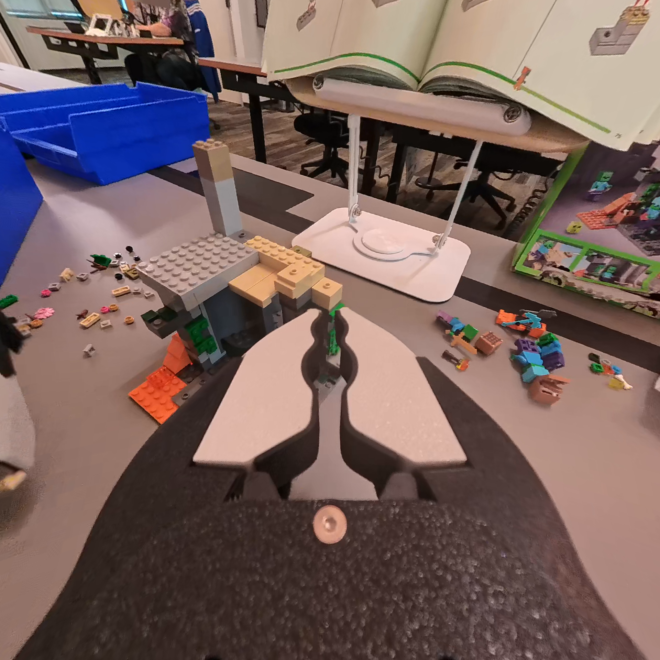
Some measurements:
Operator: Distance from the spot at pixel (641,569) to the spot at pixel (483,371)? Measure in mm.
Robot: around 147 millimeters
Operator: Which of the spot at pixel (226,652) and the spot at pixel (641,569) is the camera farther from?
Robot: the spot at pixel (641,569)
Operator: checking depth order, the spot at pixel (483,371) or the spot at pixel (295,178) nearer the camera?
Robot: the spot at pixel (483,371)
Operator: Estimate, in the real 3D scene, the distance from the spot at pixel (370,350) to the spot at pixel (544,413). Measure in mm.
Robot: around 222 millimeters
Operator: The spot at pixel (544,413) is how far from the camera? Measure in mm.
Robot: around 232 millimeters
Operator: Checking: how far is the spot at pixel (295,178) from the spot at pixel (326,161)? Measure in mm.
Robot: around 1960 millimeters
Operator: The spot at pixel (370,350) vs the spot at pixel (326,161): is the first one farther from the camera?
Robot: nope
